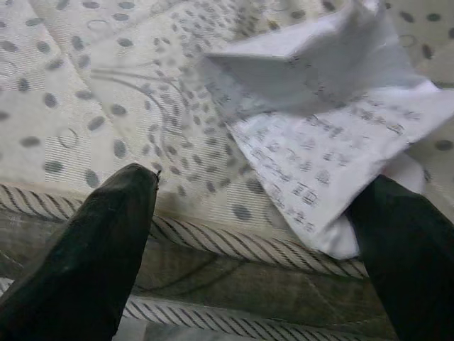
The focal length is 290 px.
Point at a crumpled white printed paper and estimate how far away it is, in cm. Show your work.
Location: (318, 143)
Edge pixels: (255, 171), (410, 64)
Size in pixels = √((410 − 255)² + (171 − 64)²) = 188 px
Physical size ≈ 6.9 cm
Distance from the camera = focal length × physical size ÷ size in pixels = 290 × 6.9 ÷ 188 = 10.6 cm
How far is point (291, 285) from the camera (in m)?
0.099
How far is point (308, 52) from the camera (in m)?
0.096
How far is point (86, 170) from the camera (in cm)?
11.0
